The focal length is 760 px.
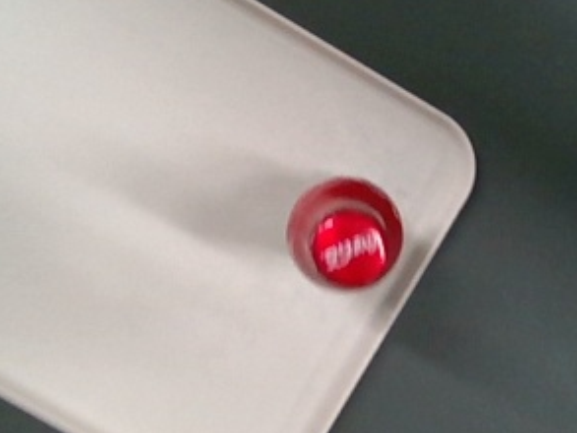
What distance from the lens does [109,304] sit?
0.449 metres

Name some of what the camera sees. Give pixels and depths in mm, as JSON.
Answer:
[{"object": "tray", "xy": [6, 146], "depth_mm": 446}]

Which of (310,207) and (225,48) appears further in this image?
(225,48)

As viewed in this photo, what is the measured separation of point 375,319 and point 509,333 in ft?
0.265

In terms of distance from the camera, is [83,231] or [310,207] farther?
[83,231]

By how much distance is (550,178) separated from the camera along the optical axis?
438 millimetres

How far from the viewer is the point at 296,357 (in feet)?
1.466

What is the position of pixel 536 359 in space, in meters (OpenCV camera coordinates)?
(0.149, 0.086, 0.443)

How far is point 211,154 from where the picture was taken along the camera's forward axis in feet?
1.453

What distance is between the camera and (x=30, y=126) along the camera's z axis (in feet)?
1.462

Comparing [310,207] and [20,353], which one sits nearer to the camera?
[310,207]

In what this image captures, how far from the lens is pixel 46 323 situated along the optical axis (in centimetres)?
45.1

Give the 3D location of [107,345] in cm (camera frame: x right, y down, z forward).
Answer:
(-10.5, 7.5, 45.0)

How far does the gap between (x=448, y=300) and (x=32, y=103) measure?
0.265m

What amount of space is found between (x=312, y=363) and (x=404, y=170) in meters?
0.126

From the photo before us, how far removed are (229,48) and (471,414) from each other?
258mm

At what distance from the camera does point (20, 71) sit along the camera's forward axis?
44.4cm

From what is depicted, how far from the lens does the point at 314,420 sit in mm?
448
